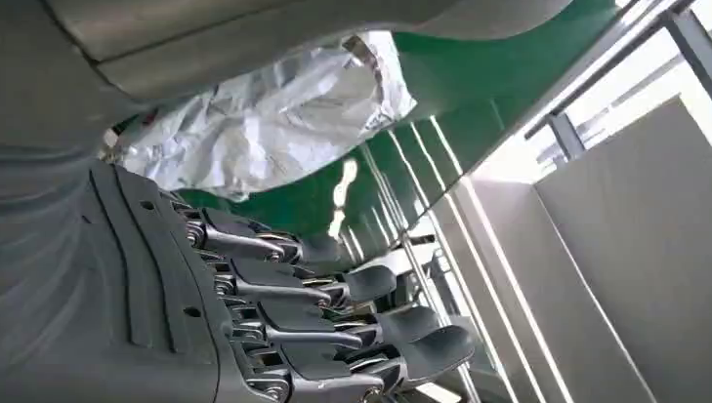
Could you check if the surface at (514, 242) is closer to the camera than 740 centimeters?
yes
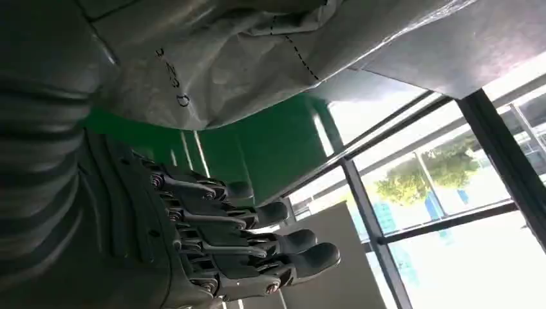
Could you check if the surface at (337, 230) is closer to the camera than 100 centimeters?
no
